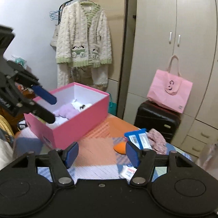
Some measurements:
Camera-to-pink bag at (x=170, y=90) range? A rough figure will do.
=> Roughly 33 inches
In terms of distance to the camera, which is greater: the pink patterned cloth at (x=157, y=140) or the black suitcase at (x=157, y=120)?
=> The black suitcase
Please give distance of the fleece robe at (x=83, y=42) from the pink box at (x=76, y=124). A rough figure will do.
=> Roughly 33 inches
